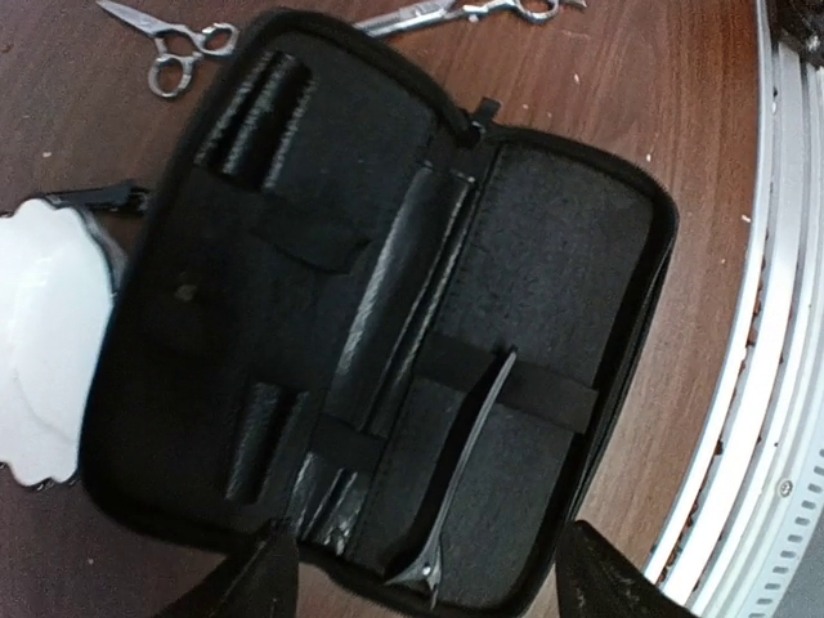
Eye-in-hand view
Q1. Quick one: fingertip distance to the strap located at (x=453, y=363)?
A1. 9.0 cm.

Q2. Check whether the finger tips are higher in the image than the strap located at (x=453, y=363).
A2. No.

